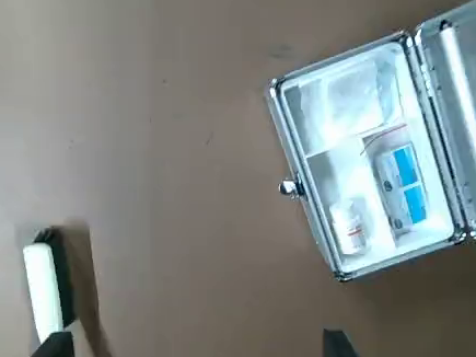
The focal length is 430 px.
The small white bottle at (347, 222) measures 3 cm across.
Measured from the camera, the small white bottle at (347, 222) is 50 cm away.
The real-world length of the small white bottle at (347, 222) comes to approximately 6 cm.
